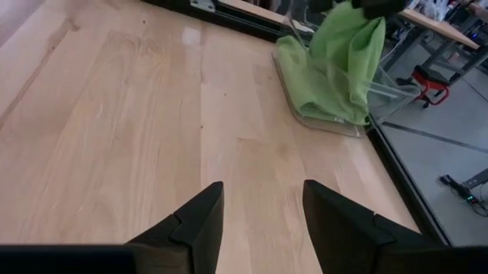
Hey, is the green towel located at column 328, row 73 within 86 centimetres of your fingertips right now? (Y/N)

Y

